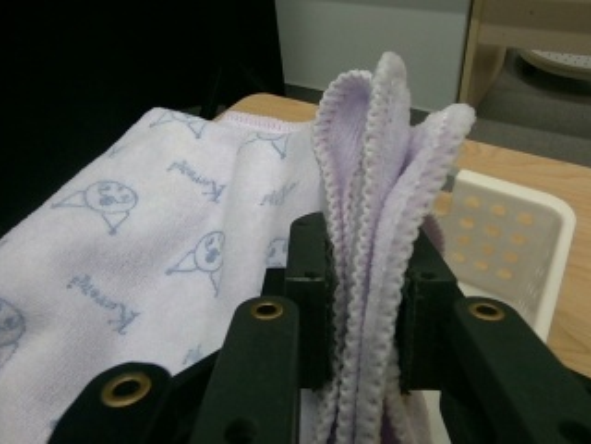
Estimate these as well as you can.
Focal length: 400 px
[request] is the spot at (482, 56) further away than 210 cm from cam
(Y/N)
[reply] N.
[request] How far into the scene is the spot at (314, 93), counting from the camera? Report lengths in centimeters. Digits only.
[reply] 152.0
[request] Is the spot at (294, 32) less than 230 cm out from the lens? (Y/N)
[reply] Y.
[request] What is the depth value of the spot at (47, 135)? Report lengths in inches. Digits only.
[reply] 40.0
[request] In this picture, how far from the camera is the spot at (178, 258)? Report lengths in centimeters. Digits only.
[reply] 16.0
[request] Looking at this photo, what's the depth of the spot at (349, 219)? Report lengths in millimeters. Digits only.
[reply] 90
